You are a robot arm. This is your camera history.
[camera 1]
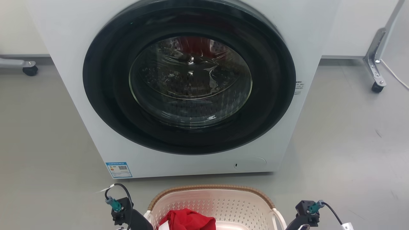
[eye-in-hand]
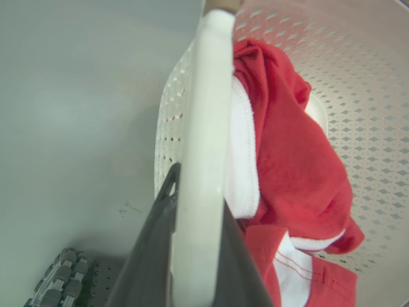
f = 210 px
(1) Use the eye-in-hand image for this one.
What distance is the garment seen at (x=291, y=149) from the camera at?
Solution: 12.2 centimetres.
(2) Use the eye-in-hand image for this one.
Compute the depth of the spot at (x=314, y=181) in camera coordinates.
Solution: 12.0 centimetres.
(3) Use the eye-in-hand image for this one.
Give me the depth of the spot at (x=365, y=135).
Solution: 27.2 centimetres.
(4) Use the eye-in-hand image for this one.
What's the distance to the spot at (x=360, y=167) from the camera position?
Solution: 27.5 centimetres.
